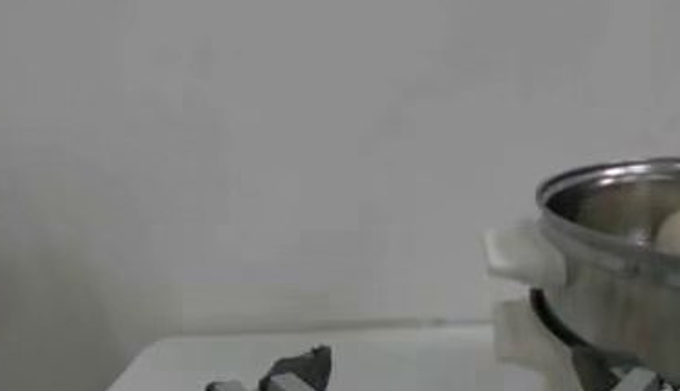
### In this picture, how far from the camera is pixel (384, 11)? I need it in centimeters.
66 centimeters.

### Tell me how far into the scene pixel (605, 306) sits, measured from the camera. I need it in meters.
0.30 meters.

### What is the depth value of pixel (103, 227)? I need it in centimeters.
76 centimeters.

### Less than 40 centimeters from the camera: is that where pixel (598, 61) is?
No.

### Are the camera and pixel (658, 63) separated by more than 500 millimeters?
Yes.

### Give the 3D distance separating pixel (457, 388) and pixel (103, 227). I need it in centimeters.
46 centimeters.

